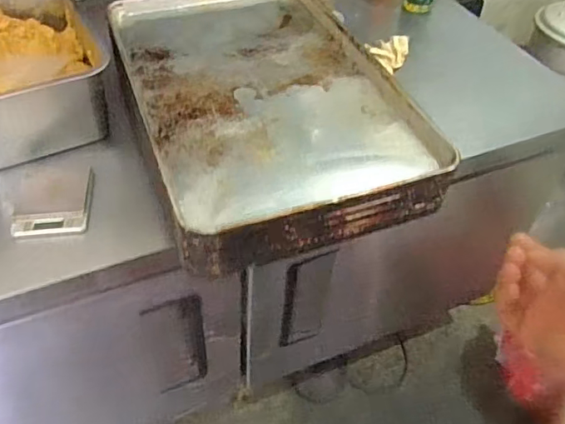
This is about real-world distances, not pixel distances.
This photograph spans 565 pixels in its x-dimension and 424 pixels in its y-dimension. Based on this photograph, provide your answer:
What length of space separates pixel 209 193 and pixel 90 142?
29.7 centimetres

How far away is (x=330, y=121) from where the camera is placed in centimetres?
79.9

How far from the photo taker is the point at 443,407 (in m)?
1.473

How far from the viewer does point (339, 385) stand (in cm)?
144.9

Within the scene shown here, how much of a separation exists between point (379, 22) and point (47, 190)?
963 mm

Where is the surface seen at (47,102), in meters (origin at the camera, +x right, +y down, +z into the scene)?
(-0.359, -0.168, 0.760)

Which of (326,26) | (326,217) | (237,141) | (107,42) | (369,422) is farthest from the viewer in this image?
(369,422)

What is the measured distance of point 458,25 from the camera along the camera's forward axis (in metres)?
1.195

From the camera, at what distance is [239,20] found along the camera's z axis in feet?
3.404

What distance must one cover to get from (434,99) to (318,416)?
2.866 ft

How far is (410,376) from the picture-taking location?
1499mm

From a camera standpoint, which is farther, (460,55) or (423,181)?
(460,55)

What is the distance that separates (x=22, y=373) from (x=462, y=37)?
4.257ft

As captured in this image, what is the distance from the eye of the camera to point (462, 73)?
3.835ft

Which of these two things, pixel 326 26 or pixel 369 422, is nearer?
pixel 326 26

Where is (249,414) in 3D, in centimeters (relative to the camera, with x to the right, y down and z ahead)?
(-9.2, 53.4, 140.3)

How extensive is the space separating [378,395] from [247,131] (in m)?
0.988

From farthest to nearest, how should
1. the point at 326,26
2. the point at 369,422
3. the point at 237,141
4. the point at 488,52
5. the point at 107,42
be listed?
the point at 369,422, the point at 488,52, the point at 326,26, the point at 107,42, the point at 237,141

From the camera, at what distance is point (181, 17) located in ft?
3.352

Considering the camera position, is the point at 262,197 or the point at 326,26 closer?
the point at 262,197

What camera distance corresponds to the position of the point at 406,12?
1.249m

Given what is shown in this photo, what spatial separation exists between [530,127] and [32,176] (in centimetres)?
92.9

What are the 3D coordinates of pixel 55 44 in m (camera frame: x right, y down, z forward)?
(-0.420, -0.310, 0.915)
